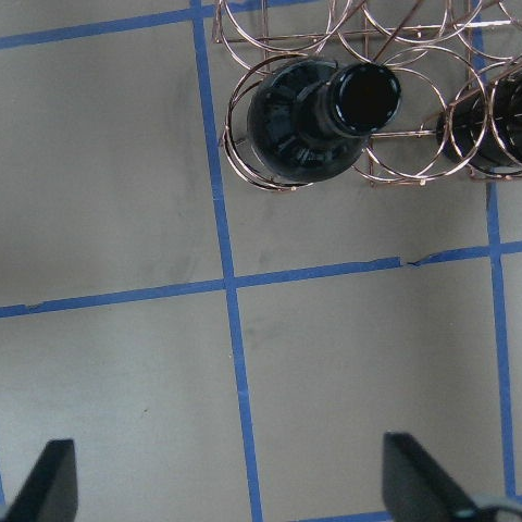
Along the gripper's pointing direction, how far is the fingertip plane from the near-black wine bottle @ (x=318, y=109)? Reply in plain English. Depth-wise, along the approach, the near-black wine bottle @ (x=318, y=109) lies in front of the fingers by 2.8 in.
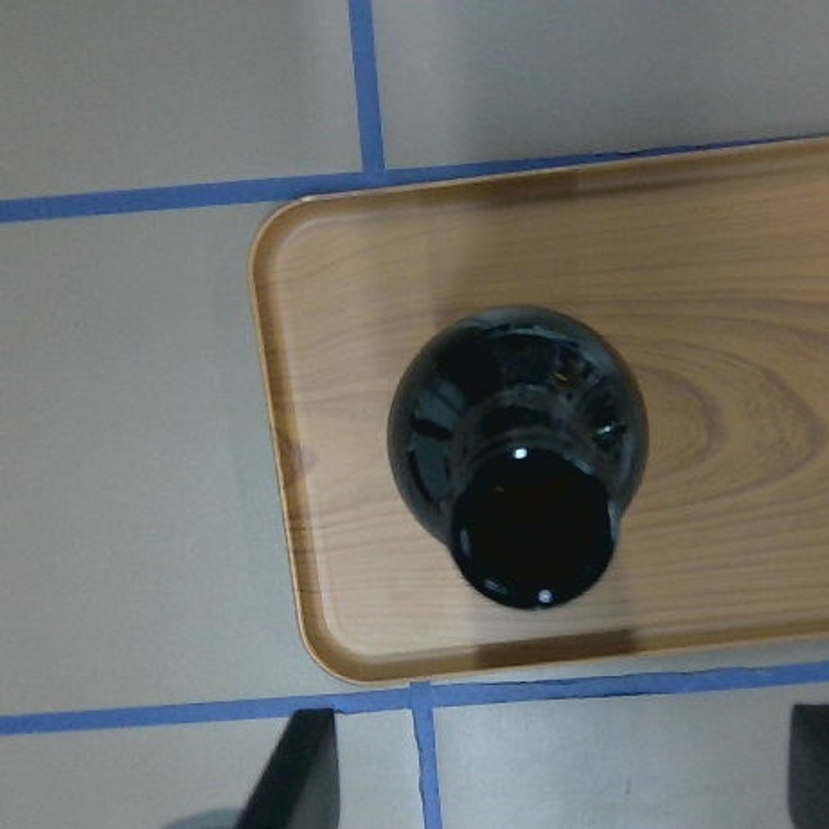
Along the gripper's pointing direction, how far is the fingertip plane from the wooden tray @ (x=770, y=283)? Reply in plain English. Depth-wise, along the approach, the wooden tray @ (x=770, y=283) lies in front of the fingers by 8.9 in.
